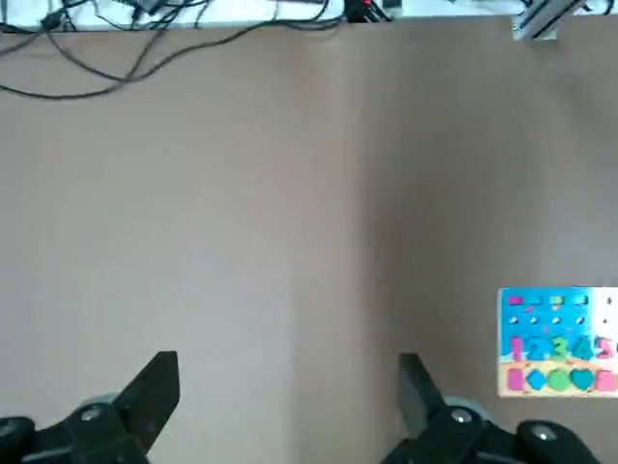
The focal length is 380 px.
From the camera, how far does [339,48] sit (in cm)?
61.6

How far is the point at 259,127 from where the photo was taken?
617 mm

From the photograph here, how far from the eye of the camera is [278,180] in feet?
2.03

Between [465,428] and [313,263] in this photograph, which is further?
[313,263]

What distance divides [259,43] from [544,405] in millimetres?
764

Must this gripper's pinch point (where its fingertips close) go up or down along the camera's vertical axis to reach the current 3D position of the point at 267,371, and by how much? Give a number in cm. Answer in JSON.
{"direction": "down", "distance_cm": 17.0}

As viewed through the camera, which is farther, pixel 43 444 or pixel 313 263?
pixel 313 263

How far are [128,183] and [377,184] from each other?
16.16 inches

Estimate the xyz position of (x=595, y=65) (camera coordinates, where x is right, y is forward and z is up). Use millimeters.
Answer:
(469, 613, 284)

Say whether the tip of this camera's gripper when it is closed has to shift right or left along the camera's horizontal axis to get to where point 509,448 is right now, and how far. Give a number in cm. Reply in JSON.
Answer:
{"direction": "right", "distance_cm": 5.7}

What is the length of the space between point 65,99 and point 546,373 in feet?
3.00

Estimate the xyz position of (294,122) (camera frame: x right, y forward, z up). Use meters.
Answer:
(-0.026, 0.617, 0.190)

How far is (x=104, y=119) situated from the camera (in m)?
0.62

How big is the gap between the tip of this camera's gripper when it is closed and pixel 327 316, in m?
0.47

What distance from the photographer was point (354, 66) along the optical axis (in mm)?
616

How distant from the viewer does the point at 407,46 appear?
2.020 ft

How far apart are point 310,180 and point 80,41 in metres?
0.45

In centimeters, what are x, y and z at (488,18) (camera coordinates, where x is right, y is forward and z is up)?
(29.4, 61.4, 36.2)

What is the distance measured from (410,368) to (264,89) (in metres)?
0.58

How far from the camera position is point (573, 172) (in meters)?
0.61

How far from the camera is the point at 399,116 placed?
61.7cm

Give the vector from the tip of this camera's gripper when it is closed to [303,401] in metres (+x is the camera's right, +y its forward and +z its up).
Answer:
(-0.003, 0.458, -0.219)

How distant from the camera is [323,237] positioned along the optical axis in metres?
0.62

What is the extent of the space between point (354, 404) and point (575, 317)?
15.34 inches

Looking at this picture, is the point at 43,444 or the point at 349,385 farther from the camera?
the point at 349,385
